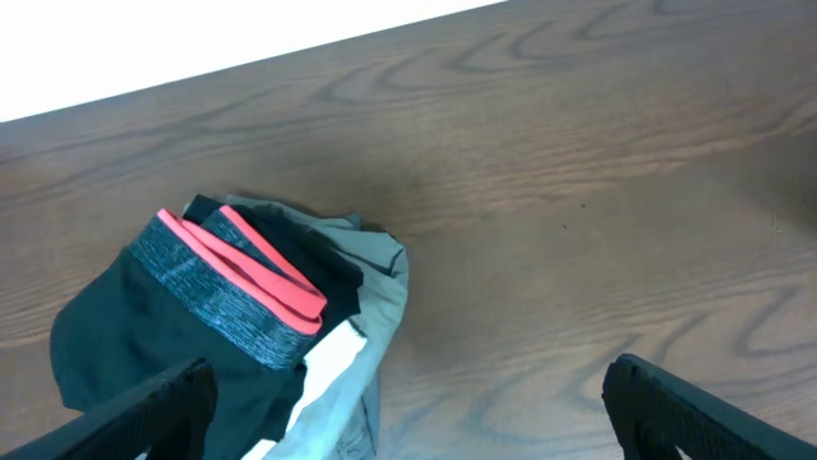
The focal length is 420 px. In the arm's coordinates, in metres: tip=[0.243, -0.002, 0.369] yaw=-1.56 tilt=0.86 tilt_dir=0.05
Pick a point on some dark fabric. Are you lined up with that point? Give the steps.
Dark fabric: pixel (129, 331)
Spot straight below the gripper: (423, 402)
Error right in the picture ≈ -0.224 m
Error up in the picture ≈ 0.044 m
Picture right, in the arm's axes = (cos(yaw), sin(yaw)) = (cos(-1.56), sin(-1.56)) = (0.011, -1.000)
Picture up, in the arm's axes = (-sin(yaw), cos(yaw)) = (1.000, 0.011)
Move = error right * picture right + error up * picture up = -0.224 * (0.011, -1.000) + 0.044 * (1.000, 0.011) = (0.042, 0.224) m
New position = tip + move = (0.243, -0.002) + (0.042, 0.224) = (0.285, 0.222) m
Length of the move = sqrt(0.042^2 + 0.224^2) = 0.228 m
Lined up (within 0.02 m)? 0.228 >= 0.02, so no
